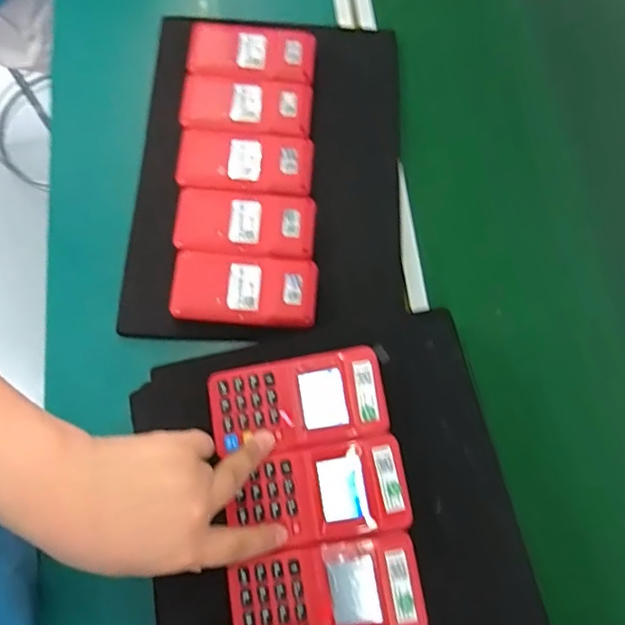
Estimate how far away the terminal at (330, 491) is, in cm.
37.2
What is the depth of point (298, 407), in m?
0.380
